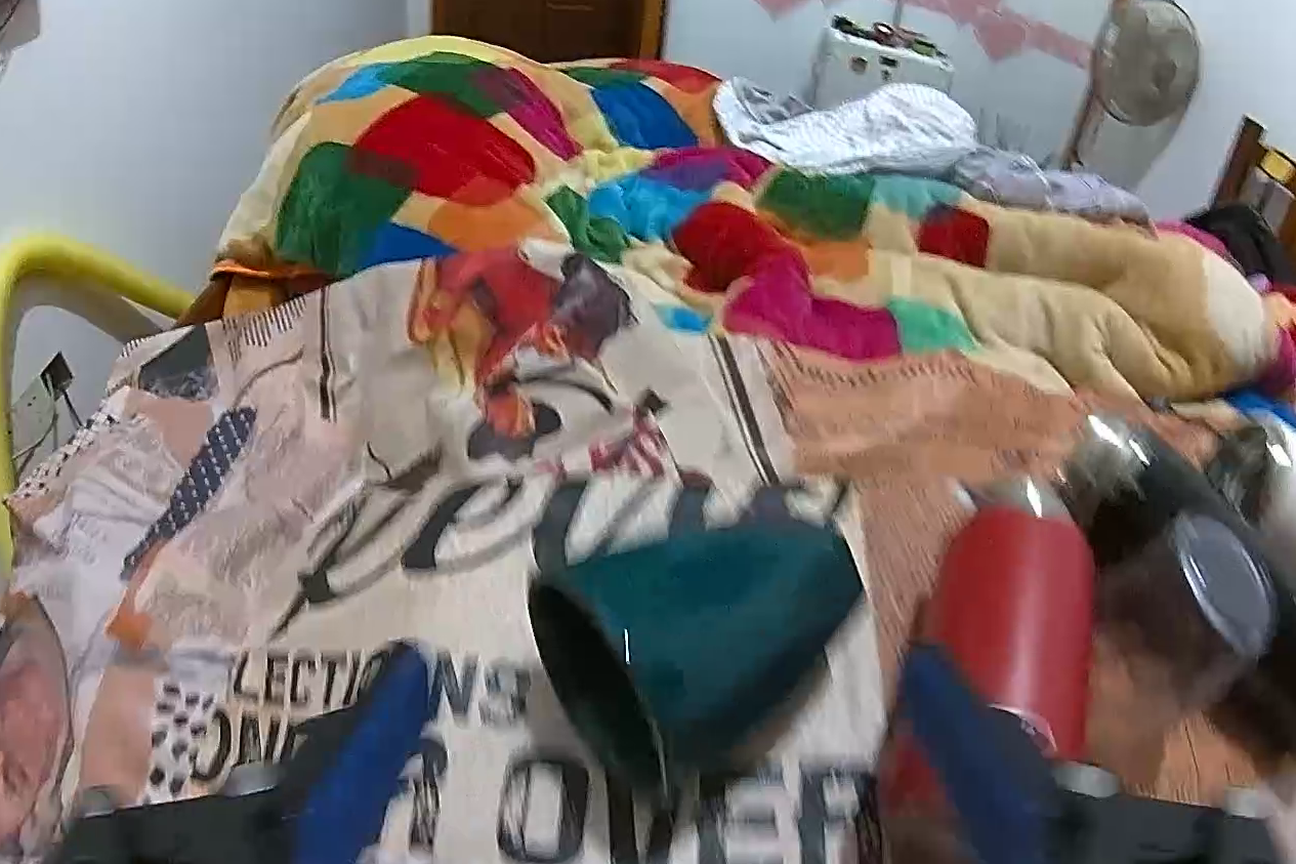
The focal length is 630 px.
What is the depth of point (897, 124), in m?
0.740
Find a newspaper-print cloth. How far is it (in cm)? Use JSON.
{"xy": [334, 476], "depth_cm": 38.5}
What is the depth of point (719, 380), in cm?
42.3
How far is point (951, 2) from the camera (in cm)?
138.4
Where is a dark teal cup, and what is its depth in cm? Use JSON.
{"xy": [675, 647], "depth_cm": 14.2}
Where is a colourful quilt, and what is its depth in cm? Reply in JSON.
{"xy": [419, 152], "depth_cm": 47.1}
